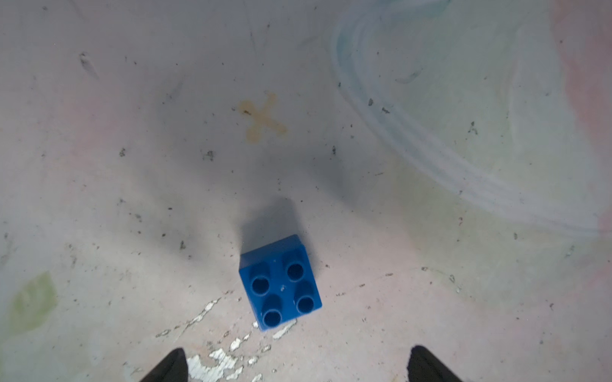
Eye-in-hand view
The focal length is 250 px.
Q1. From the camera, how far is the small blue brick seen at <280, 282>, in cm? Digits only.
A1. 11.7

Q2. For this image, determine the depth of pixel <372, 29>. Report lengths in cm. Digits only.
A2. 12.9

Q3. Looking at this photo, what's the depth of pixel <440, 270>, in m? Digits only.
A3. 0.154

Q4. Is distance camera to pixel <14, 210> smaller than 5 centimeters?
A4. no

